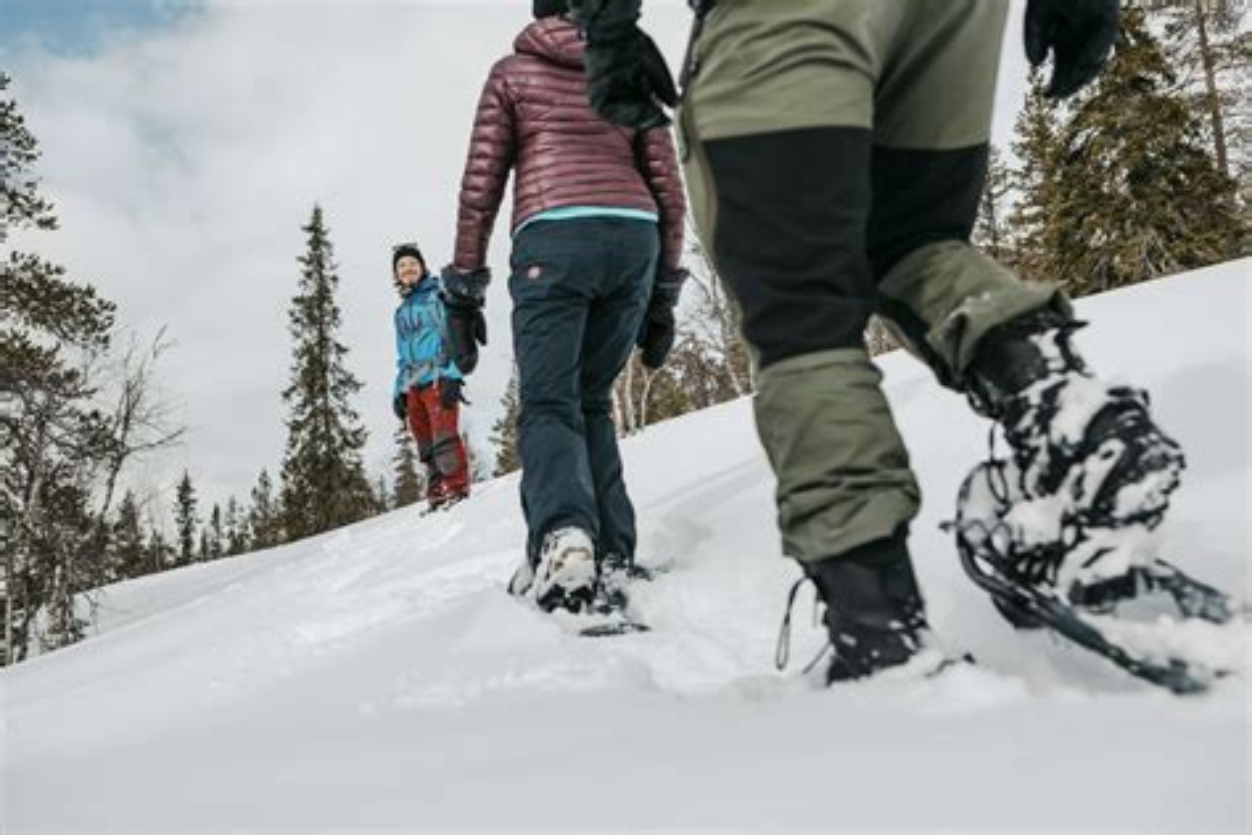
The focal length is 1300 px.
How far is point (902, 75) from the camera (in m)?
2.099
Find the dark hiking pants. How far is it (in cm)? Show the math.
Position in the image: (577, 371)
Edge pixels: (537, 558), (582, 220)
Apparent span = sqrt((582 - 537)^2 + (558 - 220)^2) = 341 px
Actual span ≈ 80.1 cm
Distance from the camera = focal length * actual span / apparent span = 1300 * 80.1 / 341 = 305.4 cm
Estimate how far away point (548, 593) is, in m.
2.800
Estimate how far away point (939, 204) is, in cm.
211.6
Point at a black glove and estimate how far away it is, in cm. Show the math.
Position in the image: (466, 313)
Edge pixels: (466, 273), (466, 373)
Apparent span = 373 - 273 = 100 px
Actual span ≈ 25.3 cm
Distance from the camera = focal length * actual span / apparent span = 1300 * 25.3 / 100 = 328.9 cm
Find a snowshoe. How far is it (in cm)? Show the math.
Position in the image: (1076, 574)
Edge pixels: (957, 503), (1226, 672)
Apparent span = sqrt((1226 - 957)^2 + (672 - 503)^2) = 318 px
Actual span ≈ 43.6 cm
Distance from the camera = focal length * actual span / apparent span = 1300 * 43.6 / 318 = 178.2 cm
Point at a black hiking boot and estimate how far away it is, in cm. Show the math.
Position in the image: (870, 609)
Edge pixels: (867, 675), (870, 543)
Apparent span = sqrt((870 - 867)^2 + (675 - 543)^2) = 132 px
Actual span ≈ 18.7 cm
Distance from the camera = focal length * actual span / apparent span = 1300 * 18.7 / 132 = 184.2 cm
